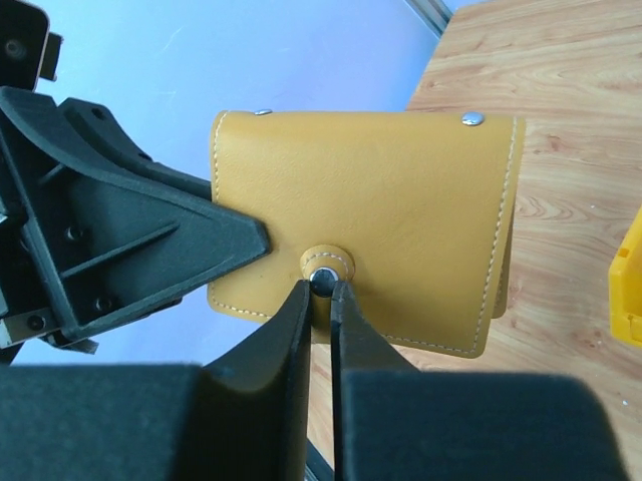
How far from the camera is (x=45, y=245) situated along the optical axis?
16.2 cm

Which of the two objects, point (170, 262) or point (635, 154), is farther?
point (635, 154)

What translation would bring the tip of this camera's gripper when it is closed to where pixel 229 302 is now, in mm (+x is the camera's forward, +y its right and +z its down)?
(13, -36, 4)

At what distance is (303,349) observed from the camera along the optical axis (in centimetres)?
9.0

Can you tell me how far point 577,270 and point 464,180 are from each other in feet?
1.12

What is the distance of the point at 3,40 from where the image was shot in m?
0.19

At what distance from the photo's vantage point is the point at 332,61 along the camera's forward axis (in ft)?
2.19

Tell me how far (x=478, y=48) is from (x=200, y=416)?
27.93 inches

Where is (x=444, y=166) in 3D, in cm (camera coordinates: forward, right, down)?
(12.7, 3.7, -2.2)

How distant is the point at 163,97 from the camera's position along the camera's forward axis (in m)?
0.56

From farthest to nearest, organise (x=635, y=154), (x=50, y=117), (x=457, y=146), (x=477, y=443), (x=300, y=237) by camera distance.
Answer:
(x=635, y=154) > (x=50, y=117) > (x=300, y=237) > (x=457, y=146) > (x=477, y=443)

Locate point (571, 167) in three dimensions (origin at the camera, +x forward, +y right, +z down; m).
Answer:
(0.443, 0.267, -0.077)

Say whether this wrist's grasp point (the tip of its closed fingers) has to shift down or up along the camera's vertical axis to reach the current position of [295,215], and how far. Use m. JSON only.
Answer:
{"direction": "up", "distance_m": 0.027}

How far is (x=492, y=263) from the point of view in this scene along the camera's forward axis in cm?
12.8

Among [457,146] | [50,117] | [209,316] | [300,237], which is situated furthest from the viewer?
[209,316]

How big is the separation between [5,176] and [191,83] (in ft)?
1.48

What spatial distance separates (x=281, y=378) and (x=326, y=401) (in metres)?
0.03

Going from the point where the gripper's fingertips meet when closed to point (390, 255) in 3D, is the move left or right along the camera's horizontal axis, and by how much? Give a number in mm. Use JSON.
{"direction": "right", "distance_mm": 21}

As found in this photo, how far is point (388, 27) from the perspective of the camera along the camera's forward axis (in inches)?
27.58

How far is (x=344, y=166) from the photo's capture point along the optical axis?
5.45 inches

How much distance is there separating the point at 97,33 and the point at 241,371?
22.22 inches

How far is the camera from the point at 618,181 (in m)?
0.40

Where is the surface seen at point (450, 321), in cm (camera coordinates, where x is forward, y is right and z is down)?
(13.6, 4.2, 2.6)

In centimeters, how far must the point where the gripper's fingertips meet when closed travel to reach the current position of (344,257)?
1.6

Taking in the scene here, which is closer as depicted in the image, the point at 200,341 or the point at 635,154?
the point at 635,154

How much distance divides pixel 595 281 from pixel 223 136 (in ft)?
1.23

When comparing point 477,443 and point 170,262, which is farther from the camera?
point 170,262
